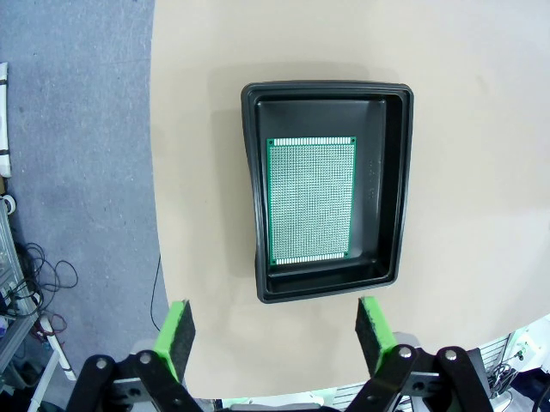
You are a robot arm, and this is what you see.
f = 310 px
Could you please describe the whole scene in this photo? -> A robot's gripper with black and green fingers reaches over a beige tabletop holding a black container with a green-edged perforated board in it. To the left is a blue-grey floor with some tangled cables and metal framing. More equipment and wires can be seen at the lower right.
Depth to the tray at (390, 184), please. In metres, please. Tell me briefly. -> The tray at (390, 184) sits 0.265 meters from the camera.
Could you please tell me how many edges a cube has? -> A cube has 12 edges.
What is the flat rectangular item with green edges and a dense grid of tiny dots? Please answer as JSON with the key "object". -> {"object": "perforated prototyping circuit board"}
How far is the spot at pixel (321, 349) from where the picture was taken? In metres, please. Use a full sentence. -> The estimated depth of the spot at pixel (321, 349) from the camera is 0.349 meters.
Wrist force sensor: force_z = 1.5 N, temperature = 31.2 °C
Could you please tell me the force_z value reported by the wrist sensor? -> The wrist sensor reports a force_z of 1.5 N.
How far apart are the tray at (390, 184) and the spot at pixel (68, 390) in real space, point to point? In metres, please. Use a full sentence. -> In the real scene, the tray at (390, 184) and the spot at pixel (68, 390) are separated by 2.207 meters, point to point.
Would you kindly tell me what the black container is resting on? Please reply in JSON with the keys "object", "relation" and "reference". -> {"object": "black container", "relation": "on", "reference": "beige tabletop"}
